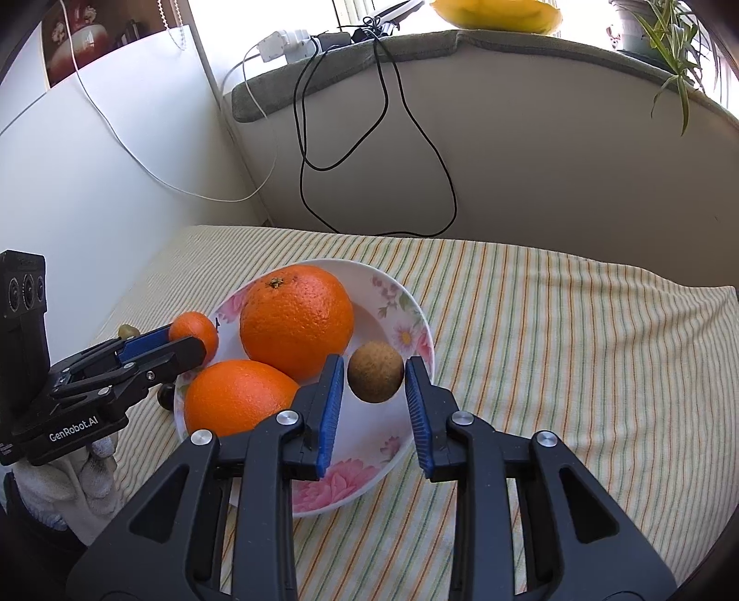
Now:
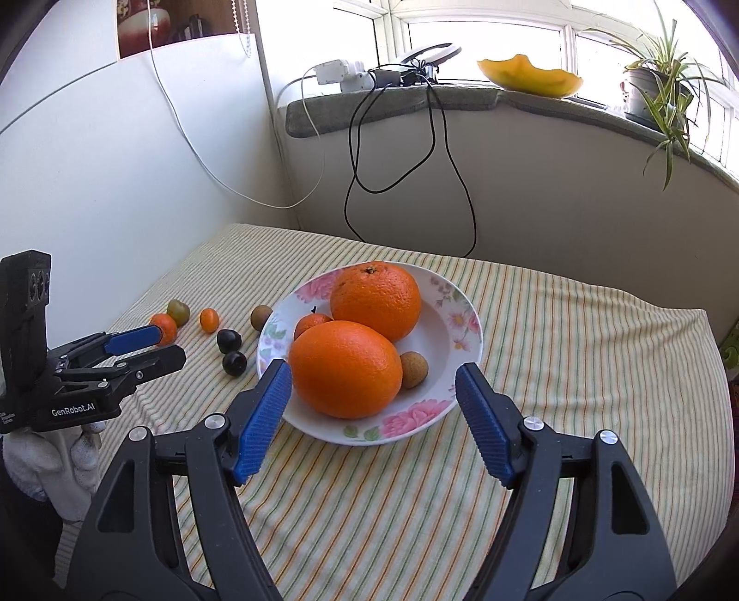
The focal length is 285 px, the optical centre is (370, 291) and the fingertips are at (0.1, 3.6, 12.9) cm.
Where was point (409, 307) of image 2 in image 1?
[326, 330]
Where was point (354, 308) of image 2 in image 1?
[253, 338]
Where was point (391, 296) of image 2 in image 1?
[297, 320]
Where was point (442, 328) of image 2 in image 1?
[388, 348]
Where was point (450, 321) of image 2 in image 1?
[395, 339]
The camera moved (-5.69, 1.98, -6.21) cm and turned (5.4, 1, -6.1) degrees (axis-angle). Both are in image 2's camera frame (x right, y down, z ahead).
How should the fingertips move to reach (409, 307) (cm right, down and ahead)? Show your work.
In image 1: (326, 330)
Lens distortion: small
With the camera's turn undone = (326, 330) rotated by (-5.4, -1, 6.1) degrees = (315, 353)
Shift in x = 315 - 409 = -94 px
Pixels from centre = 315 - 370 = -55 px
Depth = (focal length × move right - pixels from centre × move ahead) / shift = (285 × (-5.69) - (-55) × (-6.21)) / (-94) = (-1621.65 - 341.55) / (-94) = -1963.2 / (-94) = 20.9 cm
Right of the camera = (x - centre x) × depth / focal length = (409 - 370) × 20.9 / 285 = 2.9 cm
Down from the camera = (y - centre y) × depth / focal length = (307 - 291) × 20.9 / 285 = 1.2 cm
From the fingertips = (right, down, depth) - fingertips = (2.9, 1.2, 20.9) - (0.1, 3.6, 12.9) = (2.8, -2.4, 8.0) cm
If I closed now, would that point be between the fingertips? no
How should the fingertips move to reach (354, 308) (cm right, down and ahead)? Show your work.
In image 1: (253, 338)
Lens distortion: small
With the camera's turn undone = (253, 338) rotated by (-5.4, -1, 6.1) degrees = (239, 353)
Shift in x = 239 - 354 = -115 px
Pixels from centre = 239 - 370 = -131 px
Depth = (focal length × move right - pixels from centre × move ahead) / shift = (285 × (-5.69) - (-131) × (-6.21)) / (-115) = (-1621.65 - 813.51) / (-115) = -2435.16 / (-115) = 21.2 cm
Right of the camera = (x - centre x) × depth / focal length = (354 - 370) × 21.2 / 285 = -1.2 cm
Down from the camera = (y - centre y) × depth / focal length = (308 - 291) × 21.2 / 285 = 1.3 cm
From the fingertips = (right, down, depth) - fingertips = (-1.2, 1.3, 21.2) - (0.1, 3.6, 12.9) = (-1.3, -2.3, 8.3) cm
If I closed now, would that point be between the fingertips? no
